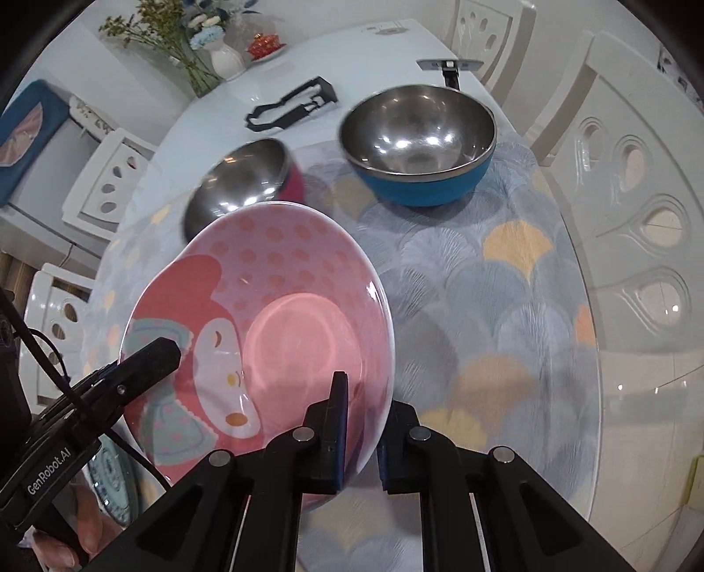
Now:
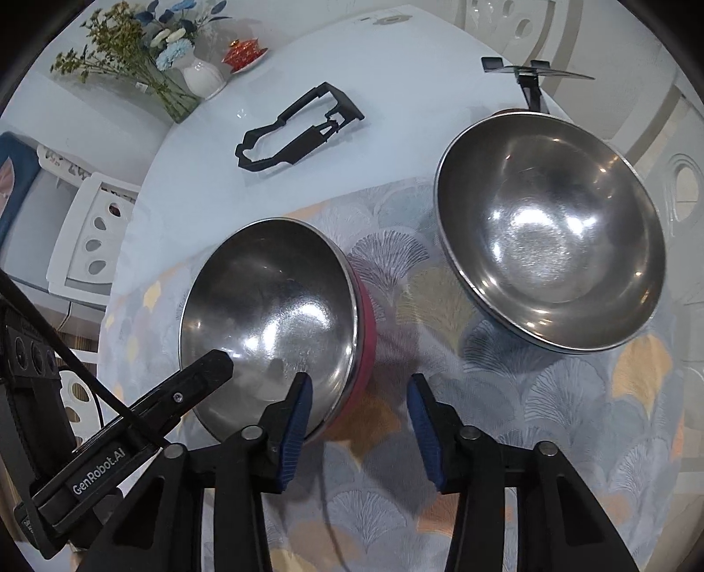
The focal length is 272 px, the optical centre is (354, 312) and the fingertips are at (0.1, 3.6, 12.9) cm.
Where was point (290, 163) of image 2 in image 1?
[281, 129]
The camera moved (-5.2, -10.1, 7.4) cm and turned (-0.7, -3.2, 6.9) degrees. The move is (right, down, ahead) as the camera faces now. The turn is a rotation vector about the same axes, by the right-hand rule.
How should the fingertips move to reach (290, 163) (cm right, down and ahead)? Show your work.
Match in image 1: (281, 129)
Lens distortion: too large to triangulate
Estimated depth ≈ 24.2 cm
Right of the camera ≈ -6.5 cm
Down from the camera ≈ -15.2 cm
Offset = (right, down, depth) - fingertips = (-6.5, -15.2, 24.2) - (0.1, 3.6, 12.9) = (-6.6, -18.8, 11.3) cm
Would closing now pinch that exact spot? no
